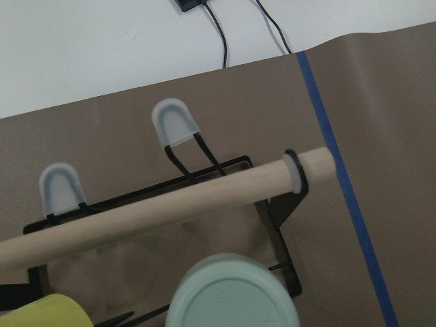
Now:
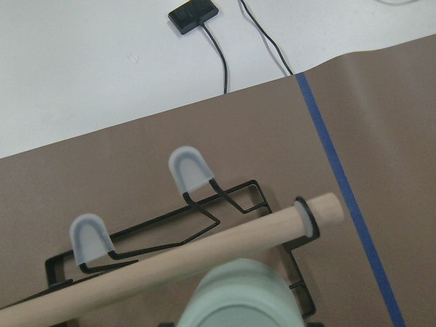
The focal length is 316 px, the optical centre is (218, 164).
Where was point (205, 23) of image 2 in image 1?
[207, 2]
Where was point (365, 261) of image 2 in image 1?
[356, 244]
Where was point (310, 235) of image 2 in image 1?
[298, 191]
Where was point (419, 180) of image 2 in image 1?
[417, 166]
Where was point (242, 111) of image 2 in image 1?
[238, 86]
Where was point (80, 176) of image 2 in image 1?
[66, 144]
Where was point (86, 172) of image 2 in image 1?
[74, 140]
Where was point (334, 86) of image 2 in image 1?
[335, 65]
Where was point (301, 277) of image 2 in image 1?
[288, 256]
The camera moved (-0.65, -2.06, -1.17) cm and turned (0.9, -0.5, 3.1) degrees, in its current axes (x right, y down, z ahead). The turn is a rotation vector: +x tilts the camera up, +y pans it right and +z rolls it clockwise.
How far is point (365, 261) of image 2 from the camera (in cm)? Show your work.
Same point in image 1: (356, 244)
Lens distortion: small
Corrected for the turn = (356, 244) rotated by (-0.9, 0.5, -3.1) degrees = (364, 242)
Disparity in y = 242 − 261 = -19 px
Pixels from centre = 242 − 164 = 78 px
Depth = (focal length × move down − pixels from centre × move ahead) ÷ disparity = (316 × (-2.06) − 78 × (-1.17)) ÷ (-19) = (-650.96 − (-91.26)) ÷ (-19) = -559.7 ÷ (-19) = 29.5 cm
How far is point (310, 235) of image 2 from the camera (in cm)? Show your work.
Same point in image 1: (298, 191)
Lens distortion: small
Corrected for the turn = (298, 191) rotated by (-0.9, 0.5, -3.1) degrees = (303, 192)
Disparity in y = 192 − 235 = -43 px
Pixels from centre = 192 − 164 = 28 px
Depth = (focal length × move down − pixels from centre × move ahead) ÷ disparity = (316 × (-2.06) − 28 × (-1.17)) ÷ (-43) = (-650.96 − (-32.76)) ÷ (-43) = -618.2 ÷ (-43) = 14.4 cm
